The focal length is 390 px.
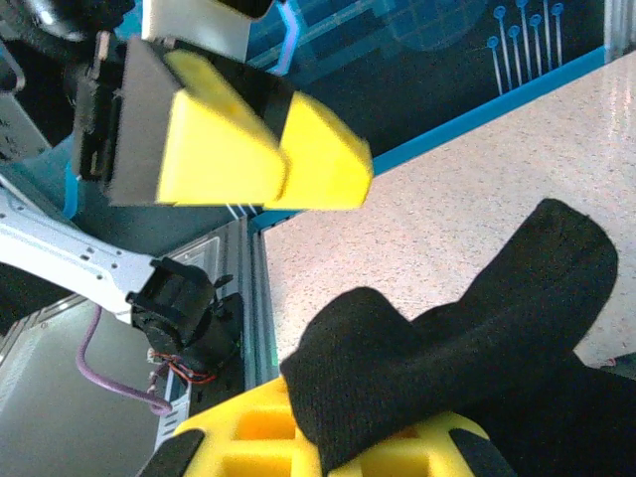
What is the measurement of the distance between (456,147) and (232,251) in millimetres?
412

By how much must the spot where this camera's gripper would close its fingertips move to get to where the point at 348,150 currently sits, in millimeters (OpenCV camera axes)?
(10, -72, 66)

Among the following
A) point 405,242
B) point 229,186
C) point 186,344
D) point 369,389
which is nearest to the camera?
point 369,389

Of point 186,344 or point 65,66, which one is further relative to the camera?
point 186,344

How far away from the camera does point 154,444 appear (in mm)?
453

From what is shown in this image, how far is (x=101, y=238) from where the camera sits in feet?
2.378

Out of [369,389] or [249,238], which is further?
[249,238]

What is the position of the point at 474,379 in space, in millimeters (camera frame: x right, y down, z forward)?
(28, 24, 69)

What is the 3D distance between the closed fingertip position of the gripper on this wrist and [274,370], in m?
0.386

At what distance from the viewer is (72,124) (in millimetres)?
244

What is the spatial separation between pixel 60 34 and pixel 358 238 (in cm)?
42.8

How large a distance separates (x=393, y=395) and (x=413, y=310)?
1.258ft

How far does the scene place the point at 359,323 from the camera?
80 mm

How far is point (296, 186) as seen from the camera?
0.177 meters

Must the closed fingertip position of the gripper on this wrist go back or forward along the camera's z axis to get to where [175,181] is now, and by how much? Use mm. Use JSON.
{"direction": "forward", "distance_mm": 23}

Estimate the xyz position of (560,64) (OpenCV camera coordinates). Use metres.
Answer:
(0.425, -0.314, 0.678)

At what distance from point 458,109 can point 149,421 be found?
0.690m

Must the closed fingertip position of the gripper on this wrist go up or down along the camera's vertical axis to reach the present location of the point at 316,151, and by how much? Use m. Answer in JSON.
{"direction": "up", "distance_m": 0.074}

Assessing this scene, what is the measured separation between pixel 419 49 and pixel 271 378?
0.547 m

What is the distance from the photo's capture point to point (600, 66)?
0.652 meters

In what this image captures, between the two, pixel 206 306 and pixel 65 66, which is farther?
pixel 206 306

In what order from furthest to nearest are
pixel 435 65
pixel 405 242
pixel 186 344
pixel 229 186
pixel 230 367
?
pixel 435 65 > pixel 405 242 > pixel 230 367 > pixel 186 344 > pixel 229 186

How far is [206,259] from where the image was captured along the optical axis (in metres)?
0.696

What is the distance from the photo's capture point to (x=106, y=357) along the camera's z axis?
617 mm

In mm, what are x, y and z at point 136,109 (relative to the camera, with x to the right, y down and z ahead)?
(-59, -43, 124)

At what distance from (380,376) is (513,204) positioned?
0.482 metres

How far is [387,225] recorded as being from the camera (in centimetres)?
55.8
